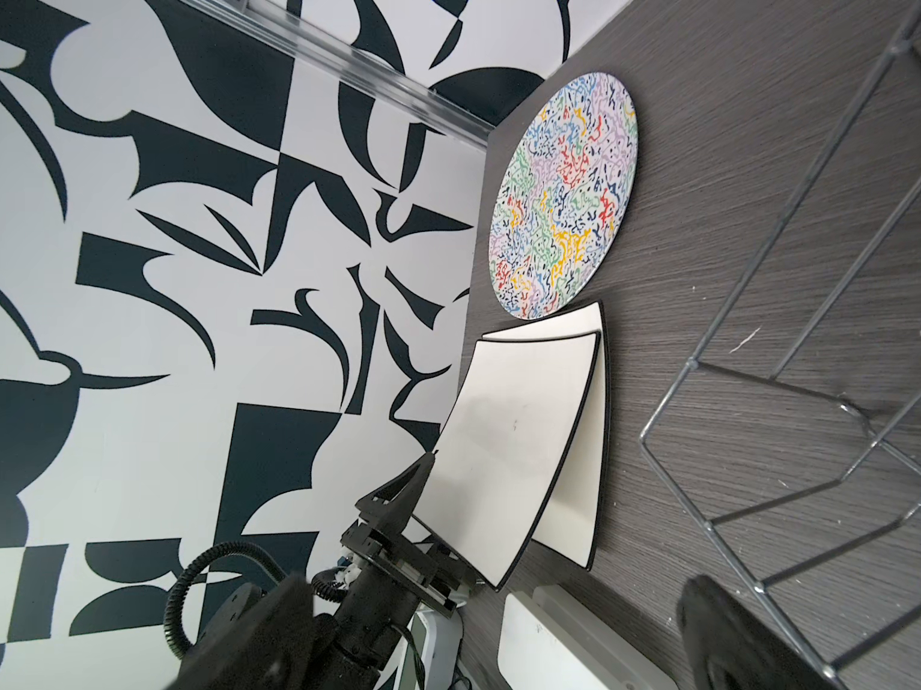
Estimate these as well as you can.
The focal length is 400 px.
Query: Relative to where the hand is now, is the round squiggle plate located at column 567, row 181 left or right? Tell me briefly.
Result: Hmm, right.
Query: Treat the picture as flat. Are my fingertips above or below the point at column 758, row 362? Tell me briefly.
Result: The fingertips appear below the point at column 758, row 362 in the picture.
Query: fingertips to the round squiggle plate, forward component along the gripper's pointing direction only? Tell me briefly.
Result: About 0.426 m.
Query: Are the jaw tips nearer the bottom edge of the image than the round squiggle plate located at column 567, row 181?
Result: Yes.
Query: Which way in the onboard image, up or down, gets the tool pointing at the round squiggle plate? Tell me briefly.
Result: In the picture, up.
